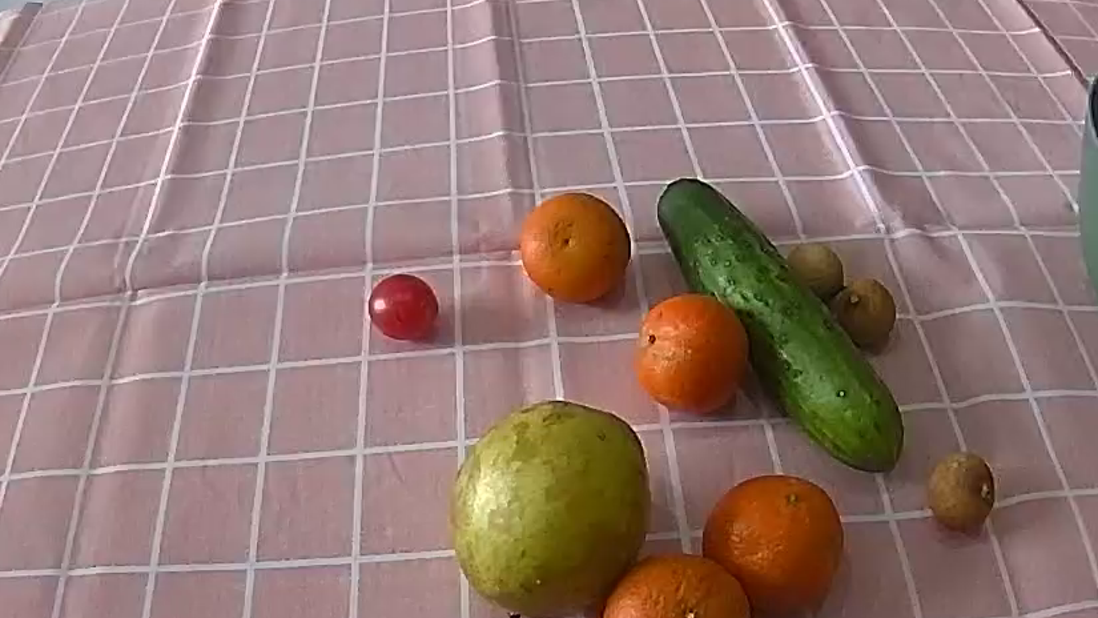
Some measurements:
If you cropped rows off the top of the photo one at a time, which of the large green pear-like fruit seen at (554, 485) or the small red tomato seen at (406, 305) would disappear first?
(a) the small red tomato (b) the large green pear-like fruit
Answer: (a) the small red tomato
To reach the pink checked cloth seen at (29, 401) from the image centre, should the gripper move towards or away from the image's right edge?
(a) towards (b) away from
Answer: (b) away from
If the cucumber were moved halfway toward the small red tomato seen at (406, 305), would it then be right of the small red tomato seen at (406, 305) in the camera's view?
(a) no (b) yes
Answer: (b) yes
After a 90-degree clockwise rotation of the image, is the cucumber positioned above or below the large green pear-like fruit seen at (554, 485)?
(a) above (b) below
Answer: (b) below
